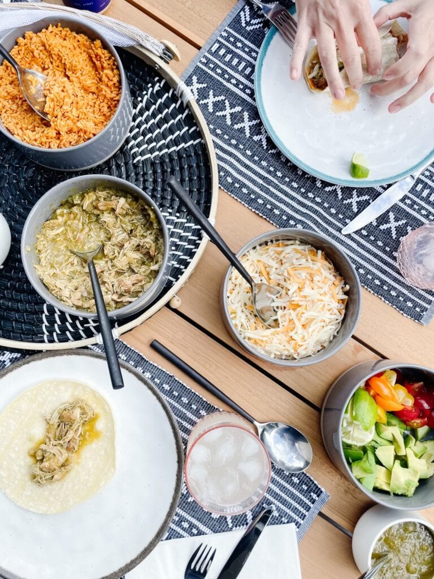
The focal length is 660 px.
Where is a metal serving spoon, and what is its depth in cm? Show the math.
Location: (268, 432)
Edges: (151, 342), (309, 465)
Size in the image = √((309 − 151)² + (465 − 342)²) = 200 px
True size ≈ 21.0 cm
Distance = focal length × true size ÷ size in the image = 660 × 21.0 ÷ 200 = 69.3 cm
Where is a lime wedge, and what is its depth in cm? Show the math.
Location: (364, 409)
Edges: (360, 388), (368, 430)
Size in the image = √((368 − 360)² + (430 − 388)²) = 43 px
True size ≈ 4.2 cm
Distance = focal length × true size ÷ size in the image = 660 × 4.2 ÷ 43 = 64.5 cm
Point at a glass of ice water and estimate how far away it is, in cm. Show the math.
Location: (226, 465)
Edges: (216, 413), (235, 513)
Size in the image = √((235 − 216)² + (513 − 413)²) = 102 px
True size ≈ 10.4 cm
Distance = focal length × true size ÷ size in the image = 660 × 10.4 ÷ 102 = 67.3 cm
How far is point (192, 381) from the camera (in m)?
0.700
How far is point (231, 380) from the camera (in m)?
0.700
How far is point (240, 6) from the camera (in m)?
0.711
